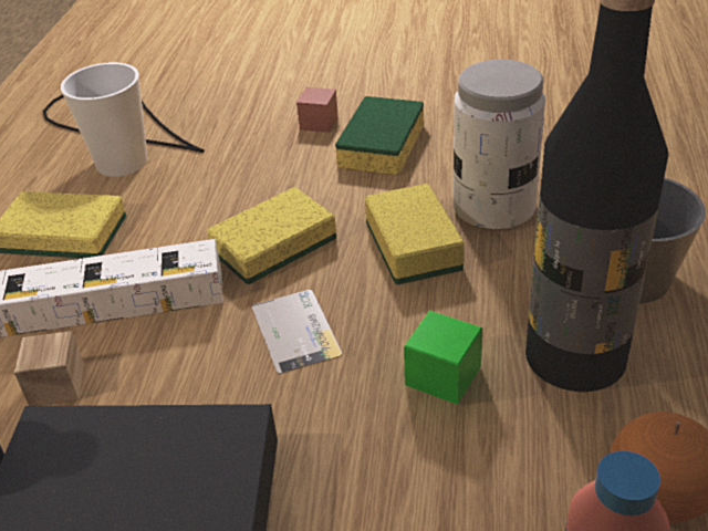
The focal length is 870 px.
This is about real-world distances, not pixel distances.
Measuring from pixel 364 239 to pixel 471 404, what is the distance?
218 millimetres

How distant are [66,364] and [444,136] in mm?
474

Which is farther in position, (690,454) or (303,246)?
(303,246)

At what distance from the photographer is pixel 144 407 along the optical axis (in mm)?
603

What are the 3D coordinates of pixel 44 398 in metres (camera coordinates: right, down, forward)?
(-0.238, 0.103, 0.661)

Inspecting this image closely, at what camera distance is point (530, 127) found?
73.3 cm

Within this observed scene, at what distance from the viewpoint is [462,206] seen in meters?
0.796

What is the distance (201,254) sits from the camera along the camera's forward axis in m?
0.740

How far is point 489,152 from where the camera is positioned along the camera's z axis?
2.435ft

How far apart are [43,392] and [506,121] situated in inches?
16.84

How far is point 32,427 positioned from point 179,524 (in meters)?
0.142

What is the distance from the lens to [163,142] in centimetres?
95.3

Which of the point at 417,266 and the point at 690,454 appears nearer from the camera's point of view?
the point at 690,454

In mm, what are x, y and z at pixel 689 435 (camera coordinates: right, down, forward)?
(203, 103, 531)

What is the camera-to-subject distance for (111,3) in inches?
50.39

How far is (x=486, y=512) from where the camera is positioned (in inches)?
22.41

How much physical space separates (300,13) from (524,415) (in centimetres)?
76.2

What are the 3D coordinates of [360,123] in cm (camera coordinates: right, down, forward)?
(0.6, -14.9, 90.7)

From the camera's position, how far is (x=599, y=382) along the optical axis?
639 mm

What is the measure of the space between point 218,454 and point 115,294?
0.212 m
